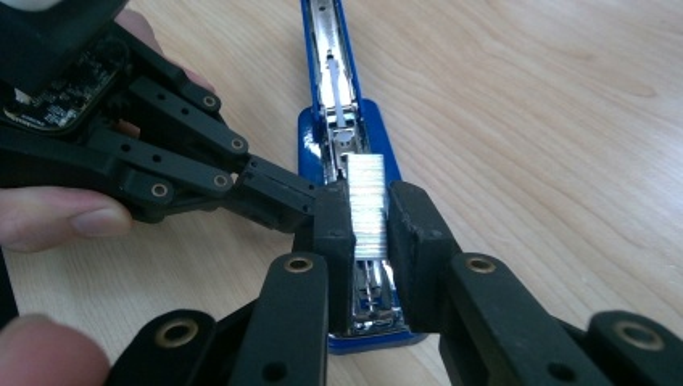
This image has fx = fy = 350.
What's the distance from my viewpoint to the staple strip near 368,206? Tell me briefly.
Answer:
I'd say 10 cm.
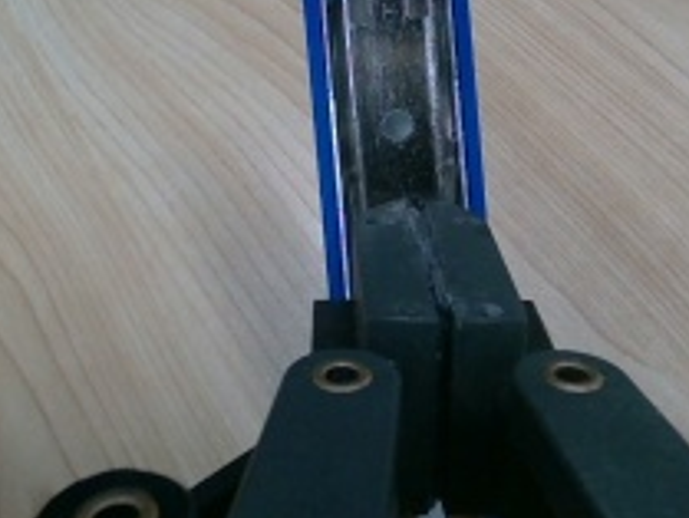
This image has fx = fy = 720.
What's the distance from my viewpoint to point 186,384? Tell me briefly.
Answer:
I'd say 17 cm.
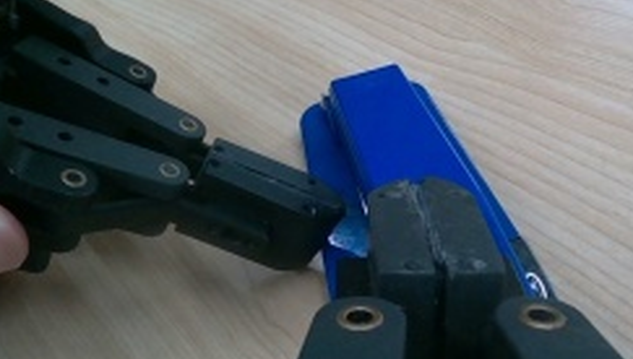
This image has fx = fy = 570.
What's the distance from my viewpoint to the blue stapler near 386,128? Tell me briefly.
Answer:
I'd say 17 cm.
